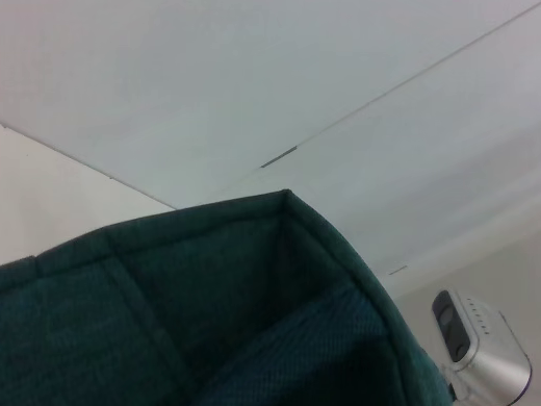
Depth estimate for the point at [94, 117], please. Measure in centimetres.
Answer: 47.4
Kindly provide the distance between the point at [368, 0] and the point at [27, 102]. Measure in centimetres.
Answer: 25.9
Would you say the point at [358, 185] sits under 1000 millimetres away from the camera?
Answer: yes
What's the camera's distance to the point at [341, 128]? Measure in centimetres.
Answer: 65.4
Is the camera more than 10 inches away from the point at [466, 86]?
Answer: yes
